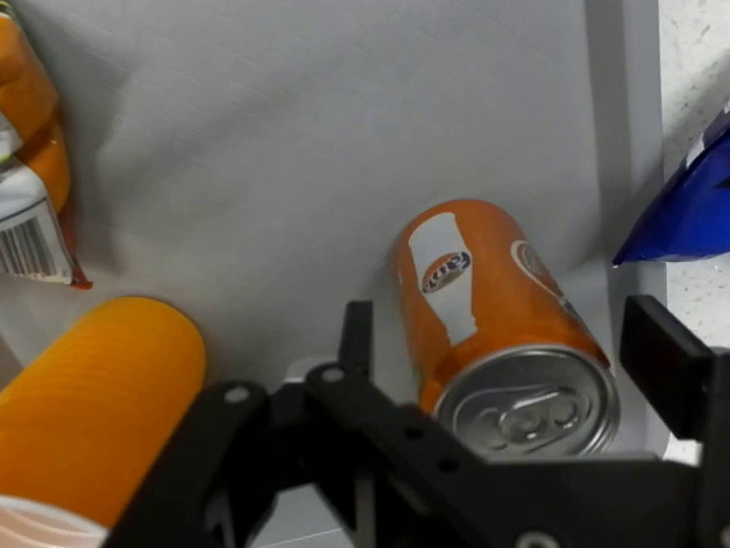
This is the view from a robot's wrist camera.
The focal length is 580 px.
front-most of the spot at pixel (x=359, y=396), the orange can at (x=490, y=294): spot at pixel (x=359, y=396)
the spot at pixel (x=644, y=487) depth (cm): 9
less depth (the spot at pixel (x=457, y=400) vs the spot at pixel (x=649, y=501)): spot at pixel (x=649, y=501)
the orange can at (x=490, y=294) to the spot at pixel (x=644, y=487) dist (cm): 9
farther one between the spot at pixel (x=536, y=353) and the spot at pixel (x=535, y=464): spot at pixel (x=536, y=353)
